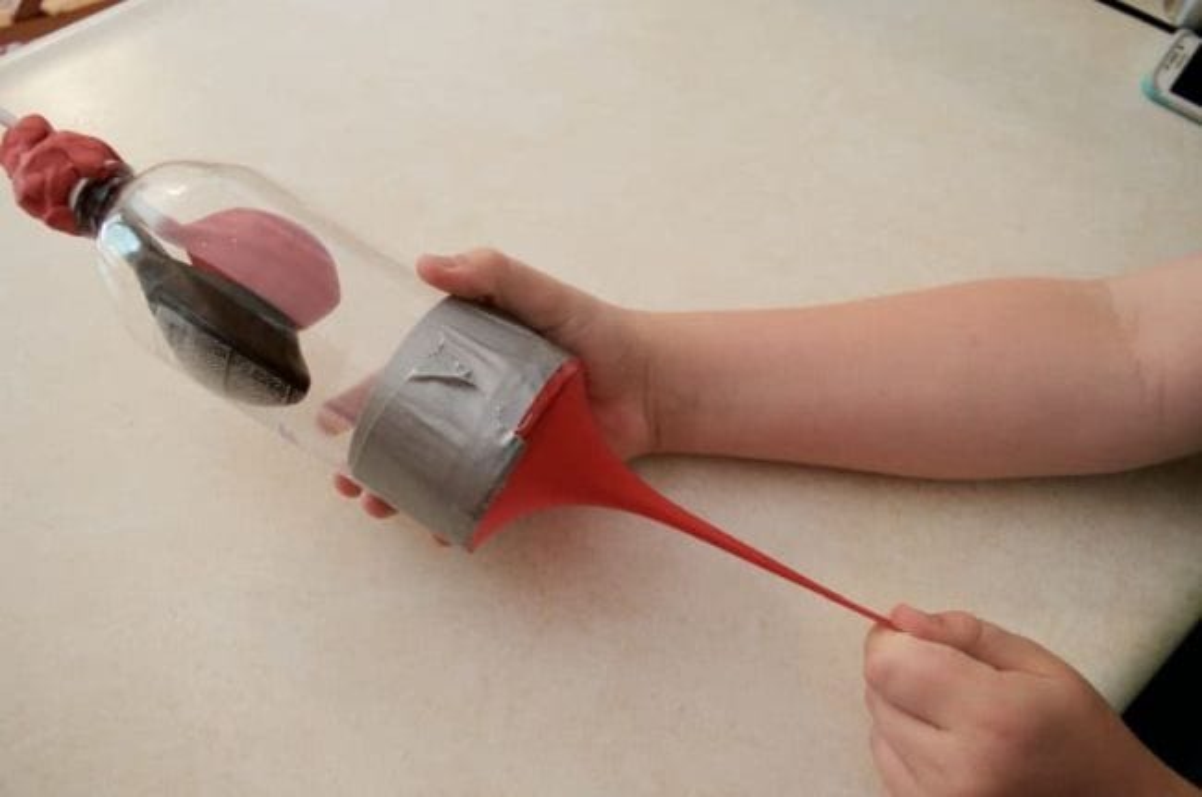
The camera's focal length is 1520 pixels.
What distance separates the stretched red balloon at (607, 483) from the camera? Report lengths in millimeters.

562 mm.

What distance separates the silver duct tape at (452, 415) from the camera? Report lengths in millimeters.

525 mm.

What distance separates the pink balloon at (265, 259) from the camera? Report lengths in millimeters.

592 mm.

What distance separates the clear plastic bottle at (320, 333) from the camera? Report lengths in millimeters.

633 mm.

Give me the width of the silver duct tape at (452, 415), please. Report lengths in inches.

roughly 2.2 in

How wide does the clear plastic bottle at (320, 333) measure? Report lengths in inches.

3.1 in wide.

